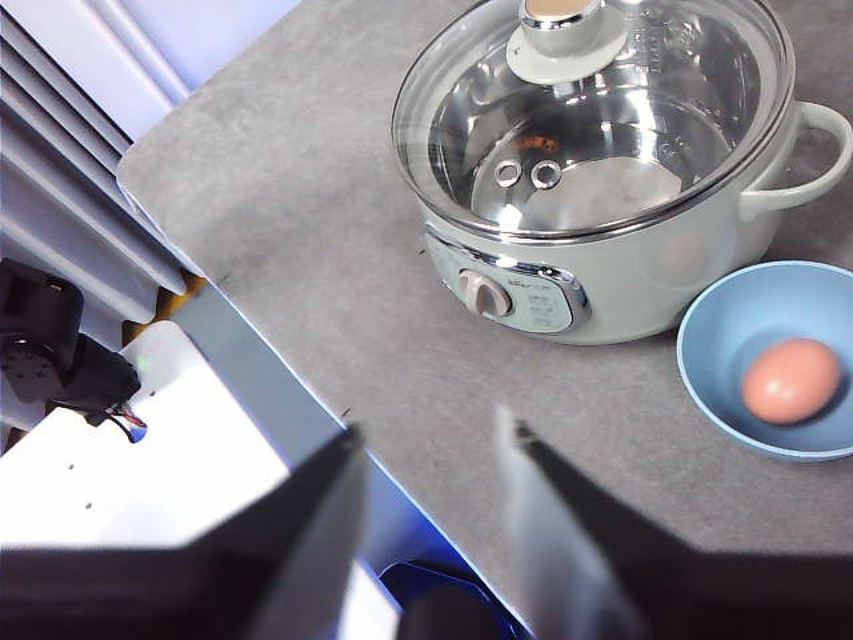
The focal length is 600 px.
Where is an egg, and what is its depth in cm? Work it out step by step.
Location: (792, 380)
Opposite edges: (756, 416), (826, 346)
Apparent size = sqrt((826 - 756)^2 + (416 - 346)^2) = 99 px
True size ≈ 5.6 cm
Distance = focal length * true size / apparent size = 600 * 5.6 / 99 = 33.9 cm
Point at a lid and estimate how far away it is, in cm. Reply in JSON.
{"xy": [537, 159], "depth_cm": 47.6}
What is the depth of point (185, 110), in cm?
78.2
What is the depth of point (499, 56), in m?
0.438
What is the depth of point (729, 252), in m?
0.353
